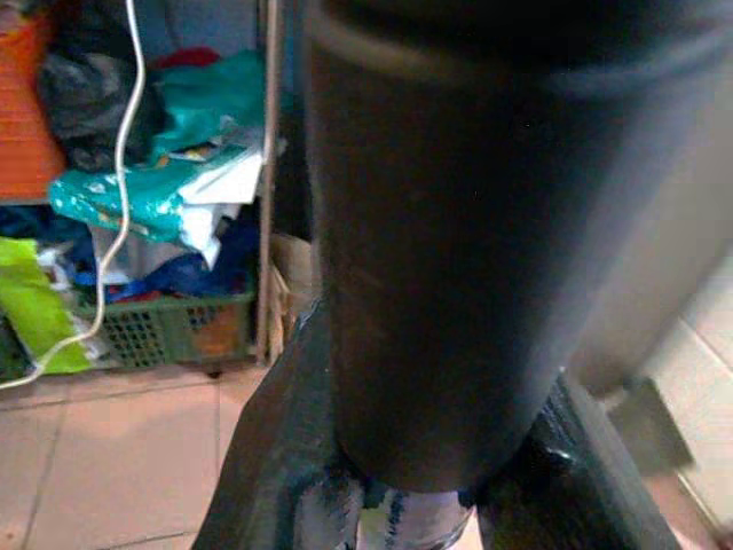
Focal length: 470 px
Operator: Measure how much further back point (685, 317) is relative to point (440, 487). In millimetres, please. No need to be exact. Answer in JSON.
Robot: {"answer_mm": 818}
Operator: Measure how much further back point (225, 325) is relative to point (108, 224). In millimetres, please. No need to be exact. Answer in JSON.
Robot: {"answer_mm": 265}
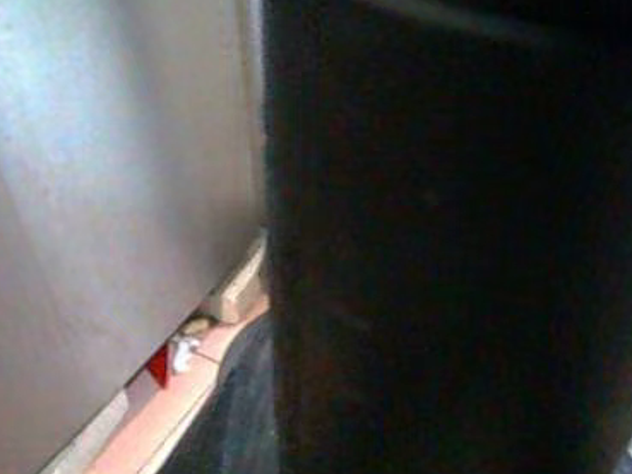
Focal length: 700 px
Operator: Measure how much further back point (206, 332) is relative to point (108, 303). In millimetres, please. No need to be exact. Answer in JSON.
Robot: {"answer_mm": 251}
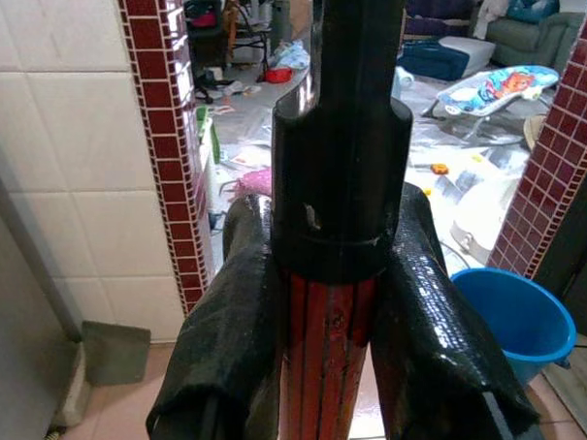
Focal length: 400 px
Operator: Measure how much further back point (136, 366) is relative to point (179, 70). In millimetres, please. No need to be exact. Answer in JSON.
Robot: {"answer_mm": 317}
